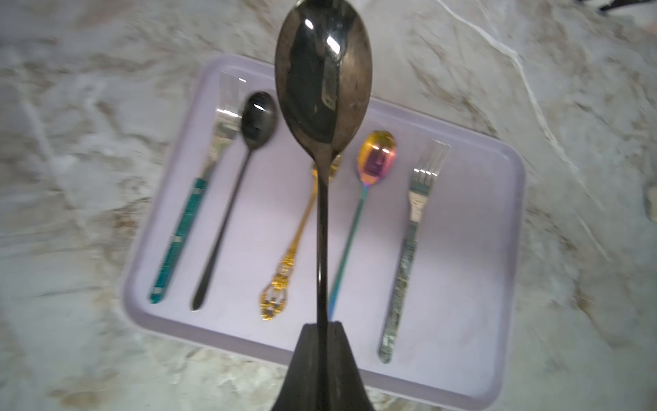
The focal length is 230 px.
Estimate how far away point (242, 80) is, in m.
0.257
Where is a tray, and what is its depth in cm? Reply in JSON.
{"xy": [446, 369], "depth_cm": 23.7}
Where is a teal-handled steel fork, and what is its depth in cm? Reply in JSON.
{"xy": [227, 124], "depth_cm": 24.7}
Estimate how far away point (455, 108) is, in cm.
28.2
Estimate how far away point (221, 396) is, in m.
0.216
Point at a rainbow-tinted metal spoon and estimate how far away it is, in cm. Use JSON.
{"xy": [377, 154], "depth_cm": 24.1}
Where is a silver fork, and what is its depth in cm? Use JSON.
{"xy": [427, 169], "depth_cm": 26.5}
